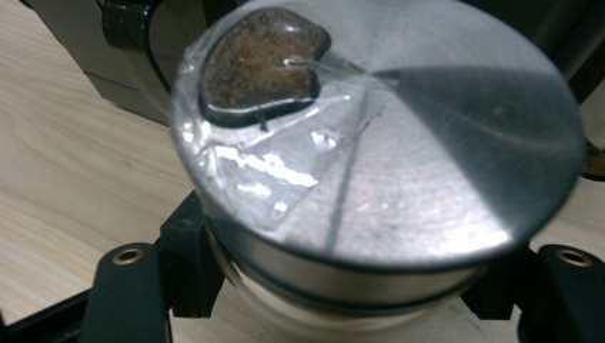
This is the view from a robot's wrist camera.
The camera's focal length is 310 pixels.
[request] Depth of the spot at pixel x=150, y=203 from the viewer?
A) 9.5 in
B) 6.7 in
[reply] B
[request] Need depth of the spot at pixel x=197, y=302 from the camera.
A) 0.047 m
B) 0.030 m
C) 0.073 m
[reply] C
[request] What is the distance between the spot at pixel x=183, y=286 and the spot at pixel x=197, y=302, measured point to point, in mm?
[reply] 5 mm
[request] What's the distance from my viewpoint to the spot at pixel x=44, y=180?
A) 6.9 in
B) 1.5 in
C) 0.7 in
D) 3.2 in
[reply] A
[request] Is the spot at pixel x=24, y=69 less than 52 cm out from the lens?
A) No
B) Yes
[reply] B
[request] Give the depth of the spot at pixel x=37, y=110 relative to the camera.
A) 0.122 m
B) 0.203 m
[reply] B
